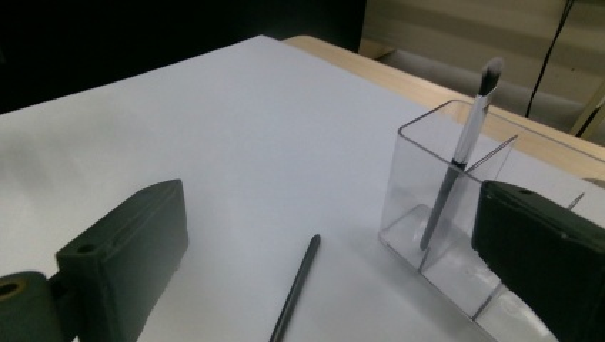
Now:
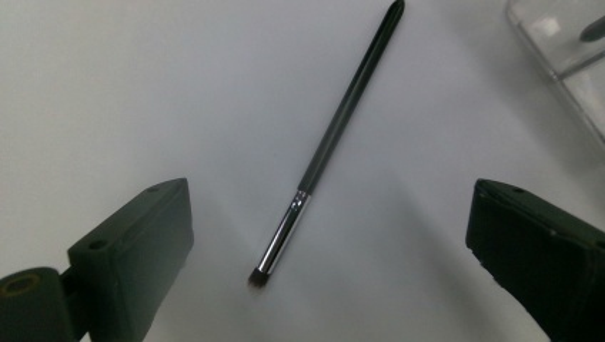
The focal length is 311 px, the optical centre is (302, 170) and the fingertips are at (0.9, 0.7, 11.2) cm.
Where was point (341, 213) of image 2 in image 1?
out of view
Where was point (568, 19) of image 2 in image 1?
[411, 238]
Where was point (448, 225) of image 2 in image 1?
out of view
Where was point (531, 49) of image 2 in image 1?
[398, 257]
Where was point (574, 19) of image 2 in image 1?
[413, 238]
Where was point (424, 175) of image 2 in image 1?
out of view
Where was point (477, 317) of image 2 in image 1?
out of view
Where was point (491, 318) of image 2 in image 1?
out of view
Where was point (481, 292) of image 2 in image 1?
out of view
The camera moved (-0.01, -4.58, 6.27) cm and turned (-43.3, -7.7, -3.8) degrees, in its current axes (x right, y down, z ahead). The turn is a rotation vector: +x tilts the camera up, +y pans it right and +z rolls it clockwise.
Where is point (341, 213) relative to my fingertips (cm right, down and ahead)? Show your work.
In image 1: out of view, so can't triangulate
Depth by eye ≈ 14.5 cm
Right of the camera = (x - centre x) * depth / focal length = (341 - 302) * 14.5 / 311 = 1.8 cm
Down from the camera = (y - centre y) * depth / focal length = (213 - 170) * 14.5 / 311 = 2.0 cm
Offset = (right, down, depth) - fingertips = (1.8, 2.0, 14.5) - (0.9, 0.7, 11.2) = (0.9, 1.3, 3.3) cm
Is that point where the fingertips would close? no
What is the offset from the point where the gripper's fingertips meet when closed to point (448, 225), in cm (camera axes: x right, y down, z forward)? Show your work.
In image 1: out of view, so can't triangulate
Depth by eye ≈ 13.8 cm
Right of the camera = (x - centre x) * depth / focal length = (448 - 302) * 13.8 / 311 = 6.5 cm
Down from the camera = (y - centre y) * depth / focal length = (225 - 170) * 13.8 / 311 = 2.4 cm
Offset = (right, down, depth) - fingertips = (6.5, 2.4, 13.8) - (0.9, 0.7, 11.2) = (5.6, 1.7, 2.6) cm
Is that point where the fingertips would close? no
